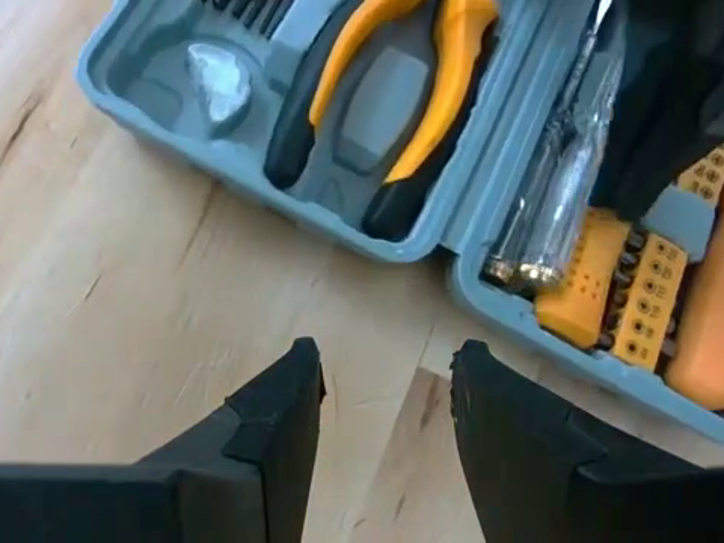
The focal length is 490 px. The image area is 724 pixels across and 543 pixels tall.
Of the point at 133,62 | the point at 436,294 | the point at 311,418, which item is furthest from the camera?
the point at 436,294

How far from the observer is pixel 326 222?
6.18 inches

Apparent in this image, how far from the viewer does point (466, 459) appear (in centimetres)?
9.1

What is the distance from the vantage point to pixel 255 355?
160 millimetres

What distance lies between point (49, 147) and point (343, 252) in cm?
10.5

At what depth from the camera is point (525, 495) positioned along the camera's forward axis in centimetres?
6.9

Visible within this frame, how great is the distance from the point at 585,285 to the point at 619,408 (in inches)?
2.13

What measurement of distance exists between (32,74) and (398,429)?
0.174 meters

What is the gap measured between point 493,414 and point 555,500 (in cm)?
1.8

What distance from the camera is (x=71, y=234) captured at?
153mm

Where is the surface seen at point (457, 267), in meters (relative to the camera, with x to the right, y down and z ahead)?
(0.031, -0.001, 0.162)

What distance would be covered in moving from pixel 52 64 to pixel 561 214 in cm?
18.3

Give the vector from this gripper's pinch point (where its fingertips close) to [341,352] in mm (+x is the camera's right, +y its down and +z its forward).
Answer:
(-11, 8, 58)

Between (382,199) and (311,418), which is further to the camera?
(382,199)

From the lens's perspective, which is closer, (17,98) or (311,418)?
(311,418)

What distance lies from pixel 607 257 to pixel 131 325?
0.538ft

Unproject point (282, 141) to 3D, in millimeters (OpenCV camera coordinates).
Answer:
(-26, -42, 156)

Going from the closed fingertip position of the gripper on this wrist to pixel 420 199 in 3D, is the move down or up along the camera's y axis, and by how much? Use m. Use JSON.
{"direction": "up", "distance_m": 0.044}

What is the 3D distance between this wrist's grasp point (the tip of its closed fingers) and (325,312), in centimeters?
6.2

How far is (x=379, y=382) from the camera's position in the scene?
169mm

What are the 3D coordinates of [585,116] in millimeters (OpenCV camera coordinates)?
(80, -55, 178)

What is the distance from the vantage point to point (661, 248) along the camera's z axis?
0.184 meters

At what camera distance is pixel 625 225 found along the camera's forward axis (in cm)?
18.1

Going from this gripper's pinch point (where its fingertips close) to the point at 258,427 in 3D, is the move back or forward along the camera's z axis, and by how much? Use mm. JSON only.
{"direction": "back", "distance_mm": 44}

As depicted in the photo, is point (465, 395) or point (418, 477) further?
point (418, 477)

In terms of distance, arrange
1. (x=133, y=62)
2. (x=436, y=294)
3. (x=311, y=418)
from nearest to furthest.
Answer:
1. (x=311, y=418)
2. (x=133, y=62)
3. (x=436, y=294)

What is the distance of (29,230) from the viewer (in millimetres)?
150
